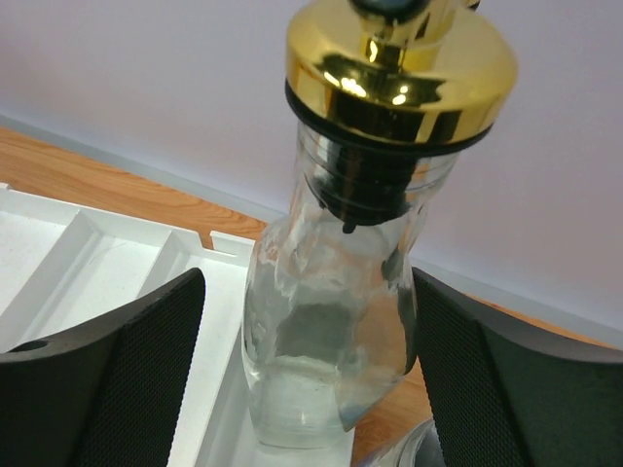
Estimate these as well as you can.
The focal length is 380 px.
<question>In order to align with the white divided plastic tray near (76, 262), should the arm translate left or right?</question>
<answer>Left.</answer>
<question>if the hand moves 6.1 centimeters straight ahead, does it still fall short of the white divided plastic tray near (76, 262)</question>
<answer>Yes.</answer>
